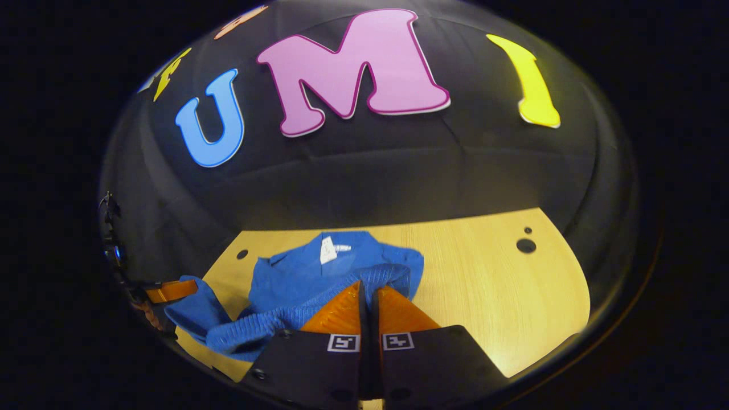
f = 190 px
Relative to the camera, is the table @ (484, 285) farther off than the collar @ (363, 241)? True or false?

false

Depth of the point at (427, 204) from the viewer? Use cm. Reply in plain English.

The camera is separated from the point at (427, 204) by 43.7 centimetres.

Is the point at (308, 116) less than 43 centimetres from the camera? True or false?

true

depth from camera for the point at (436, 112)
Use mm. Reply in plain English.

The range from the camera to the point at (436, 112) is 275 millimetres.

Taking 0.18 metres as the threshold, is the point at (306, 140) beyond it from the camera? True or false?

true

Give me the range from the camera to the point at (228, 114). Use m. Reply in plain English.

Along the camera's viewing axis, the point at (228, 114) is 0.315 metres out.

